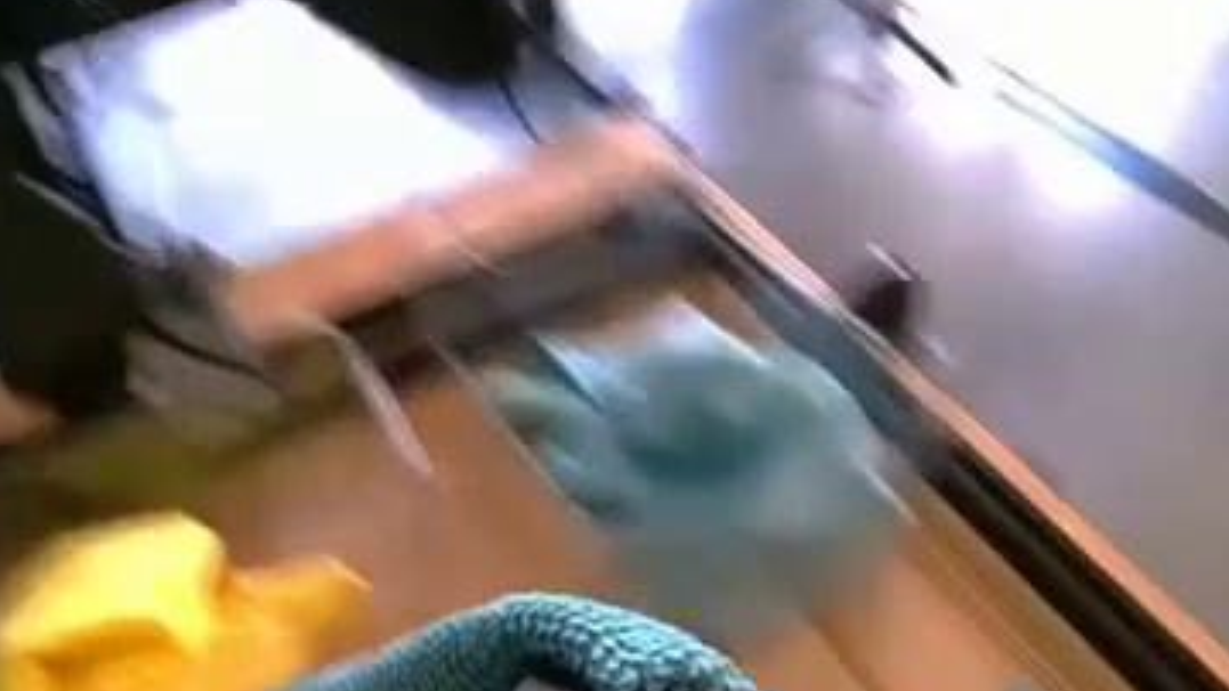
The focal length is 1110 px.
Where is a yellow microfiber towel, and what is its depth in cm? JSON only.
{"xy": [145, 637], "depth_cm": 46.7}
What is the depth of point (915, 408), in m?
0.570
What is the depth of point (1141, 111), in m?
2.175
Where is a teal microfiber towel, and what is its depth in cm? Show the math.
Location: (700, 439)
Opposite edges: (632, 347), (823, 597)
Size in the image = sqrt((823 - 632)**2 + (597 - 347)**2) = 315 px
Actual size ~ 14.8 cm
Depth = focal length * actual size / size in the image = 1110 * 14.8 / 315 = 52.2 cm
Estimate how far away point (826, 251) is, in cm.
205.2
